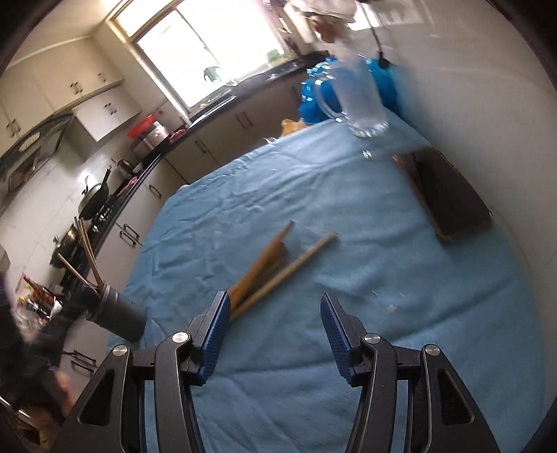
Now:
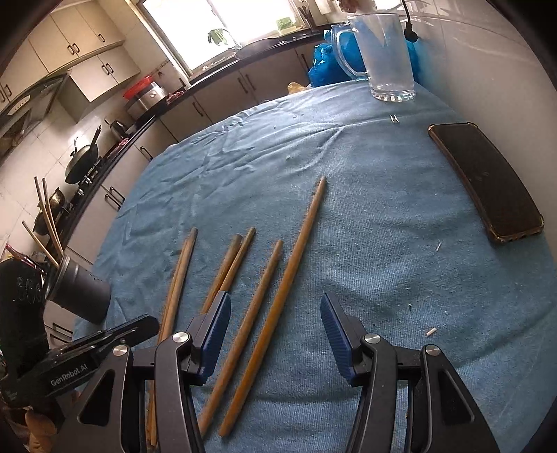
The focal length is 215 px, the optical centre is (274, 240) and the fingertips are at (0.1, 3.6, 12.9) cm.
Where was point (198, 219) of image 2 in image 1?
[222, 251]
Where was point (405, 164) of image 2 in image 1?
[375, 194]
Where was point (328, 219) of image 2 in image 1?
[317, 242]
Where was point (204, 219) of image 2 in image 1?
[227, 250]
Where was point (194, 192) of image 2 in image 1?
[214, 229]
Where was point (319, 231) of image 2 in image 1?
[311, 252]
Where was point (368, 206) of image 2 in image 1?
[346, 230]
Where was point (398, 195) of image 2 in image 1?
[368, 218]
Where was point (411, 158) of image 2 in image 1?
[380, 188]
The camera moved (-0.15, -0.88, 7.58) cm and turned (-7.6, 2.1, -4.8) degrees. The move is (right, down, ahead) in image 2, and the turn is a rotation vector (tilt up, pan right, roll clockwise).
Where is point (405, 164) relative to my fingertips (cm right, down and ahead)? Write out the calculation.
In image 1: (375, 194)
Lens distortion: too large to triangulate
Depth by eye: about 17.1 cm
Right of the camera: about 12.7 cm
Down from the camera: about -7.4 cm
From the fingertips = (right, down, depth) - fingertips = (12.7, -7.4, 17.1) - (0.1, 3.6, 12.9) = (12.6, -11.0, 4.2) cm
Between the fingers? no
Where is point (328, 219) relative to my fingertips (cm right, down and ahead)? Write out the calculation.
In image 1: (317, 242)
Lens distortion: small
With the camera's turn undone = (317, 242) rotated by (7.6, -2.1, 4.8) degrees = (310, 217)
Disparity in x = 310 - 328 = -18 px
Pixels from centre = 310 - 274 = 36 px
Depth = (focal length * move right - pixels from centre * move ahead) / disparity = (215 * (-0.15) - 36 * 7.58) / (-18) = (-32.25 - 272.88) / (-18) = -305.13 / (-18) = 17.0 cm
Right of the camera = (x - centre x) * depth / focal length = (328 - 274) * 17.0 / 215 = 4.3 cm
Down from the camera = (y - centre y) * depth / focal length = (219 - 240) * 17.0 / 215 = -1.7 cm
From the fingertips = (right, down, depth) - fingertips = (4.3, -1.7, 17.0) - (0.1, 3.6, 12.9) = (4.2, -5.3, 4.1) cm
Between the fingers? no
